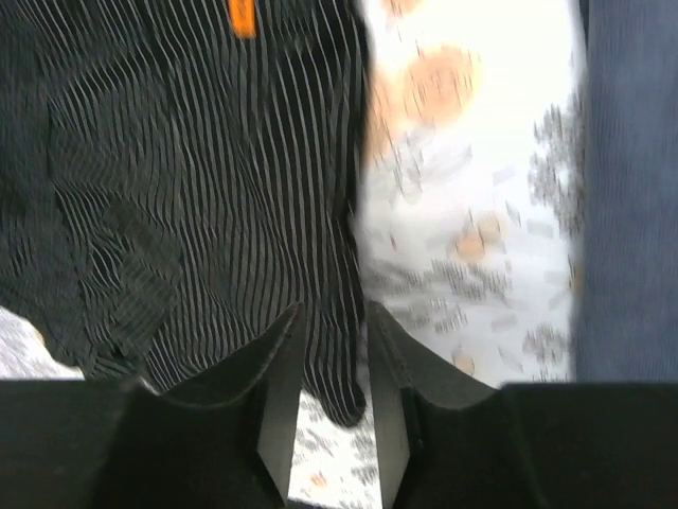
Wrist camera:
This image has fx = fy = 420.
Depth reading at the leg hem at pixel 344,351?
0.214 m
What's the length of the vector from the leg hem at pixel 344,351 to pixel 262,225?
0.076 m
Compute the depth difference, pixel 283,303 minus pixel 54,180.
-0.038 m
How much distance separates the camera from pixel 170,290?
0.243 m
